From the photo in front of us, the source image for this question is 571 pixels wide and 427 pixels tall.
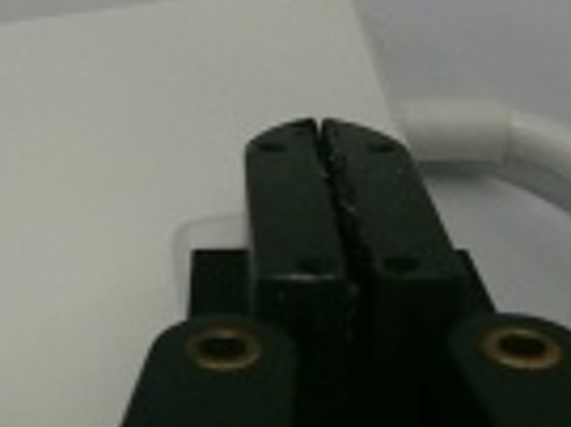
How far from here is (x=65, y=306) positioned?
0.112 metres

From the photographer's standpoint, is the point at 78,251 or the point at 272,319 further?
the point at 78,251

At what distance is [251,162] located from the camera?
0.321 ft

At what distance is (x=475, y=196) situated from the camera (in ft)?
0.489

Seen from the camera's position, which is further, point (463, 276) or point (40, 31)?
point (40, 31)

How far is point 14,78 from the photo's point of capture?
13.2cm

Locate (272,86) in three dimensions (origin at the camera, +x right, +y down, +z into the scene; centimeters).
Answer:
(-0.2, -1.8, 13.1)

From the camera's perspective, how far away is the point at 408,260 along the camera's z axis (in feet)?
0.264

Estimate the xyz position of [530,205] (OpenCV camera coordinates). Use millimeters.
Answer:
(39, -2, 148)

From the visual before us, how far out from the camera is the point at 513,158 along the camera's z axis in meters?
0.147

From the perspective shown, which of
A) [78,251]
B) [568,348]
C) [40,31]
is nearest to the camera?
[568,348]

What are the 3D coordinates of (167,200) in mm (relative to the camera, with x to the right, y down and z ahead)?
(-16, -2, 120)

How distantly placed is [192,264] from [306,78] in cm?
4.3

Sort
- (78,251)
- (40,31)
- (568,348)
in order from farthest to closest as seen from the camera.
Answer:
1. (40,31)
2. (78,251)
3. (568,348)

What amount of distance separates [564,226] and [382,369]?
0.076m

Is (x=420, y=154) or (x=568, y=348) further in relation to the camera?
(x=420, y=154)

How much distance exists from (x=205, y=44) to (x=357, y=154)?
0.158ft

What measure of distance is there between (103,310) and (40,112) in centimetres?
3.4

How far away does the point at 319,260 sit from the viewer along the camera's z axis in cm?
8.1

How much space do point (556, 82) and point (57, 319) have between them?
9.7cm

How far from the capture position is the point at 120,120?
0.419ft

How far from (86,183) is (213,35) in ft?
0.103

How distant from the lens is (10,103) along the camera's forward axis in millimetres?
130
